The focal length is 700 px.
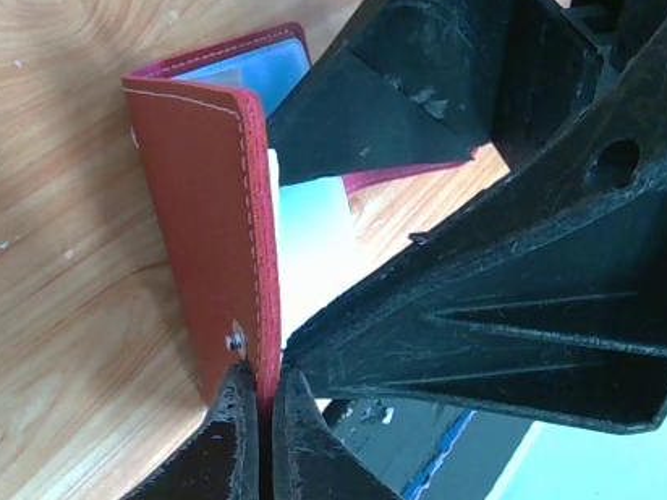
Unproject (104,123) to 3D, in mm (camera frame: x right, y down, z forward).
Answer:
(-60, -33, 181)

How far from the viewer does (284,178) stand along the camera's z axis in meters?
0.208

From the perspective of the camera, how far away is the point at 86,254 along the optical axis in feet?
0.586

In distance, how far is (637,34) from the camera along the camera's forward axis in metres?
0.149

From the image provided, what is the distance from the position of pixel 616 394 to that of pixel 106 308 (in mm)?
126

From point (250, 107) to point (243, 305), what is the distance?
3.9 centimetres

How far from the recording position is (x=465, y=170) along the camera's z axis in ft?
1.048

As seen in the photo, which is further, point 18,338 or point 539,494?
point 539,494

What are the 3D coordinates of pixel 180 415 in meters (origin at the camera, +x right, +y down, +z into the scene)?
(-0.046, 0.050, 0.206)

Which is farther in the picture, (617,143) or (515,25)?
(515,25)

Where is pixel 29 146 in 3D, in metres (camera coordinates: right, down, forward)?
(-0.073, -0.025, 0.165)

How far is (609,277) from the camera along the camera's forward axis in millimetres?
139

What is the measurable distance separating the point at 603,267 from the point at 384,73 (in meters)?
0.085

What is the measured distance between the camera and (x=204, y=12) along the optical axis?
204mm

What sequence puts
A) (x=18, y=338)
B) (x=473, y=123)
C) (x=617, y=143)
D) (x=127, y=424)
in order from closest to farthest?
1. (x=617, y=143)
2. (x=18, y=338)
3. (x=127, y=424)
4. (x=473, y=123)

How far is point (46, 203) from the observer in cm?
16.9

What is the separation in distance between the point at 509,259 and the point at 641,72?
0.123 ft

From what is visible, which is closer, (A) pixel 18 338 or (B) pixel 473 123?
(A) pixel 18 338

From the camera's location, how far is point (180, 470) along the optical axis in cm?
8.6

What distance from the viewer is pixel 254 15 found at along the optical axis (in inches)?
8.57

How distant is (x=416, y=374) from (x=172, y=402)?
3.44 inches

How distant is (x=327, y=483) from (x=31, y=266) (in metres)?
0.114

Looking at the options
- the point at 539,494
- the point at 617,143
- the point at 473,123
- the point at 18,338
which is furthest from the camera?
the point at 539,494
